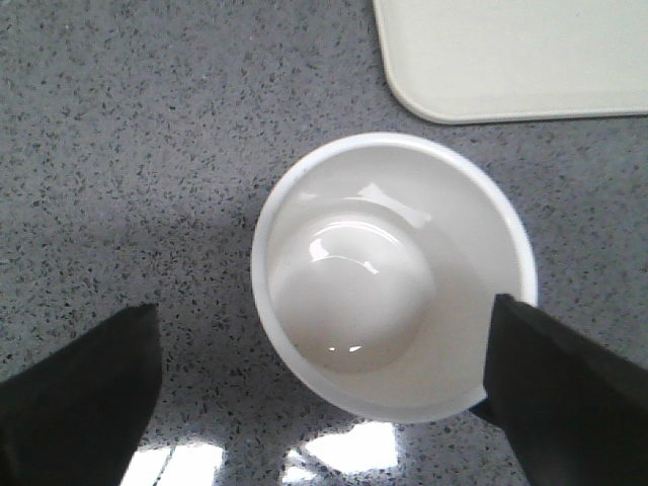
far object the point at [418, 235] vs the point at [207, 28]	The point at [207, 28].
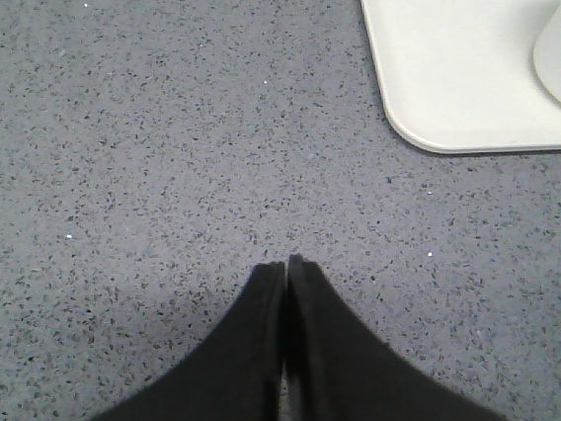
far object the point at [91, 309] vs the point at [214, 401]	The point at [91, 309].
